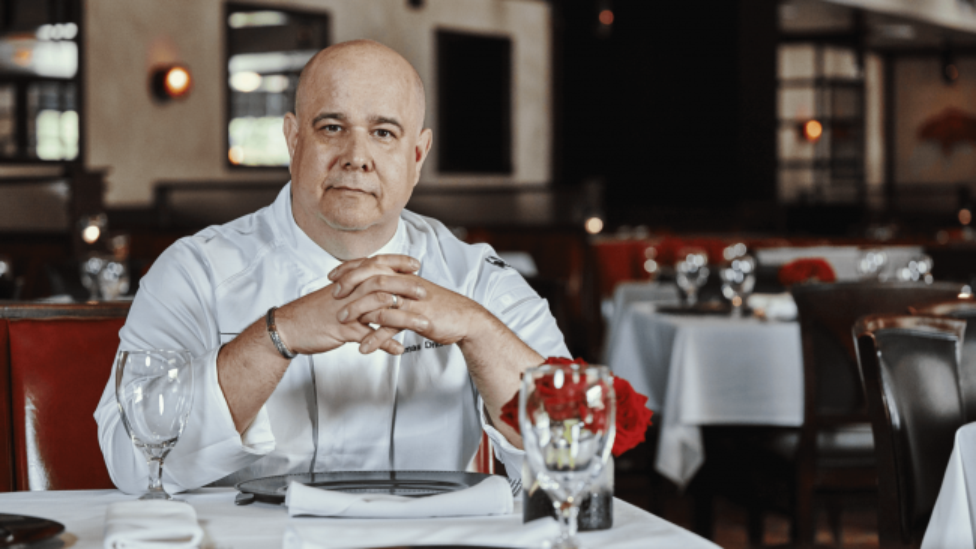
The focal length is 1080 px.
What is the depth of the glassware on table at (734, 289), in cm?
387.5
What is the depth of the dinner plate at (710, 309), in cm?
397.1
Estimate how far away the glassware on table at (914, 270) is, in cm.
405.5
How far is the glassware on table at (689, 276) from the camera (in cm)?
417.6
